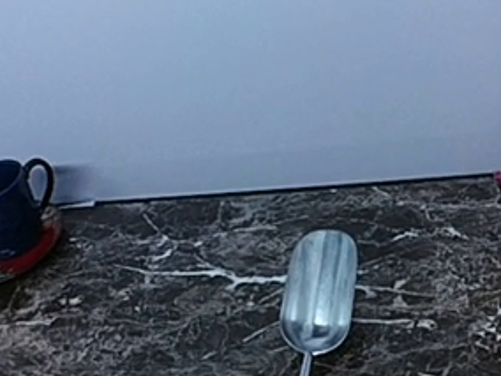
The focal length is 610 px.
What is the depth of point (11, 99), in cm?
66.6
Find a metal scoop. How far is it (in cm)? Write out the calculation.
Location: (316, 292)
Opposite edges: (281, 326), (347, 333)
Apparent size = √((347 - 281)² + (333 - 326)²) = 66 px
True size ≈ 5.4 cm
Distance = focal length × true size / apparent size = 610 × 5.4 / 66 = 49.9 cm
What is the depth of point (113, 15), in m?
0.615
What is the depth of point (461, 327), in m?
0.498
